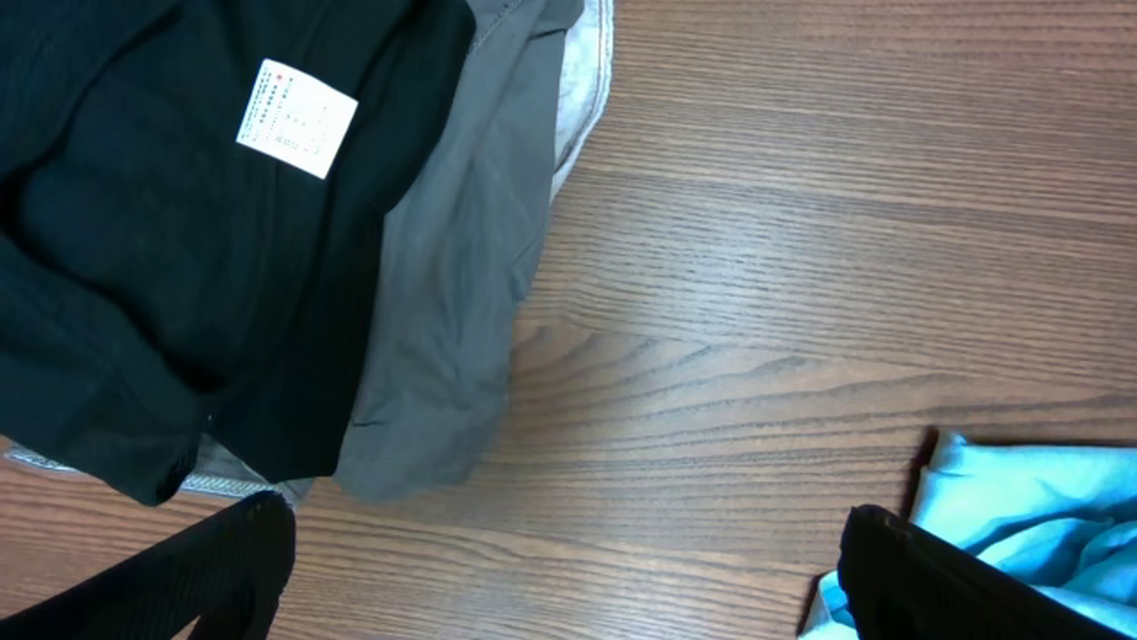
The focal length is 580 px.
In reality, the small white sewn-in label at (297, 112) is 31 mm wide.
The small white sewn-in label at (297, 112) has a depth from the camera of 172 mm.
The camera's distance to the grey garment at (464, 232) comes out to 239 mm.
